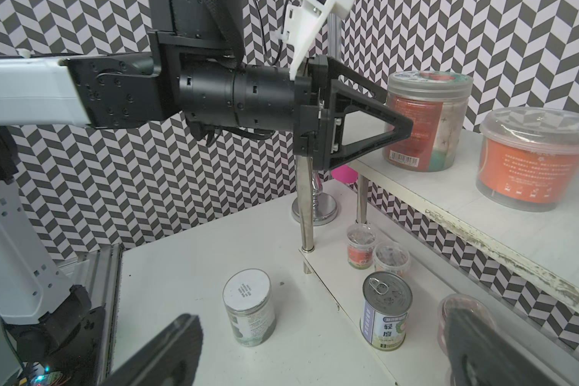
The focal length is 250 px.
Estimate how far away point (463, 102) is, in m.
0.25
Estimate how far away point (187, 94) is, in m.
0.23
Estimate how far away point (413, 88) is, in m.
0.25
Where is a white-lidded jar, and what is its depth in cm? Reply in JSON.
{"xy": [429, 94], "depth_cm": 24.3}
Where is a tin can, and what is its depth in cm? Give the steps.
Position in the image: (386, 291)
Edge pixels: (364, 309), (407, 312)
Span in the image = sqrt((407 - 364)^2 + (312 - 309)^2) = 43 px
Physical span ≈ 6.1 cm
Depth = focal length * physical span / span in the image = 250 * 6.1 / 43 = 35.5 cm
